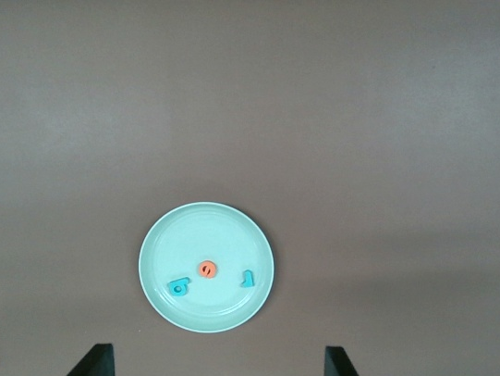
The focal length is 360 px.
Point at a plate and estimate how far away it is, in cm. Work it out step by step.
Pixel: (205, 256)
Endpoints: (139, 267), (274, 267)
Size in pixels = 274 - 139 = 135 px
True size ≈ 19.9 cm
Distance from the camera = focal length * true size / size in pixels = 360 * 19.9 / 135 = 53.1 cm
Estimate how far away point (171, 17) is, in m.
0.492
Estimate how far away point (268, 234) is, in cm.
53.9
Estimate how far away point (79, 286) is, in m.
0.559
